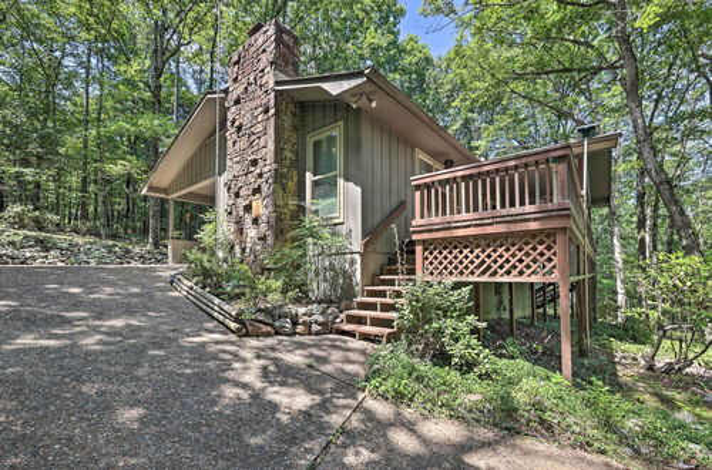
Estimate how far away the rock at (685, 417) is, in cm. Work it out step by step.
Endpoints: (674, 413), (697, 422)
Real size ≈ 24.4 cm
Apparent size = √((697 − 674)² + (422 − 413)²) = 25 px
Focal length ≈ 320 px
Distance from the camera = focal length × real size ÷ apparent size = 320 × 24.4 ÷ 25 = 312.3 cm
